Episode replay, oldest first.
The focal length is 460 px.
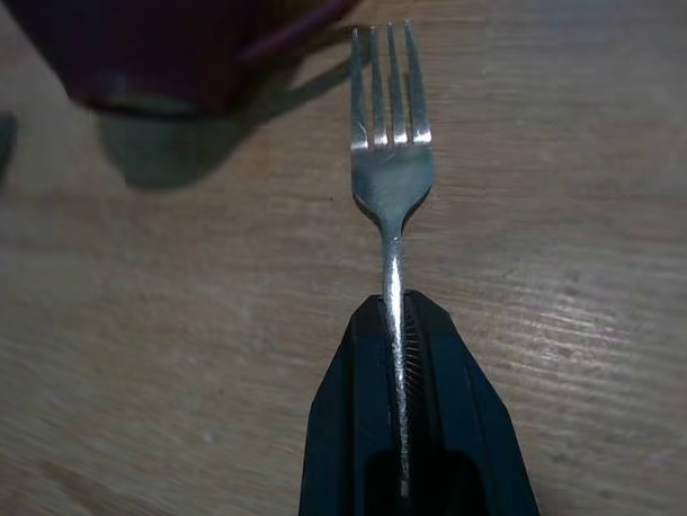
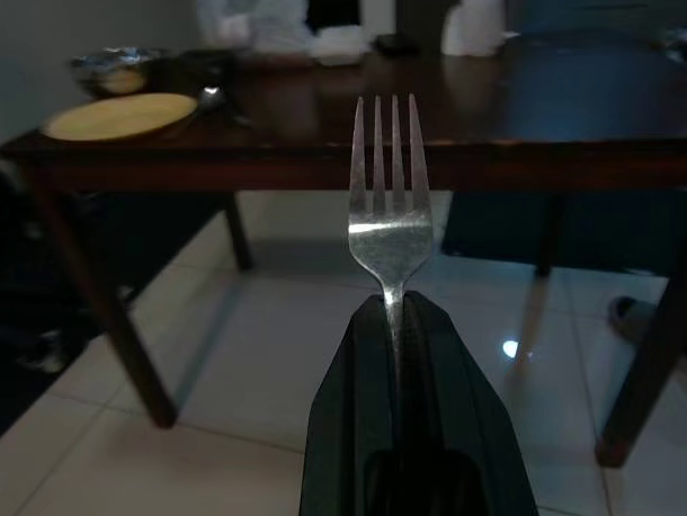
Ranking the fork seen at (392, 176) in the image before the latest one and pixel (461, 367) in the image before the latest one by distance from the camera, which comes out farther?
The fork seen at (392, 176) in the image before the latest one, I'd say.
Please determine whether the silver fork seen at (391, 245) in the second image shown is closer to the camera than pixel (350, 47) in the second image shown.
Yes.
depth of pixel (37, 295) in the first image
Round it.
It's about 15 cm away.
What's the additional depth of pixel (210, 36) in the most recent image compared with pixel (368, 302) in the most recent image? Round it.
About 79 cm.
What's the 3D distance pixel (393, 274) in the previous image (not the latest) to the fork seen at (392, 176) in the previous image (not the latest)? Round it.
Somewhere around 3 cm.
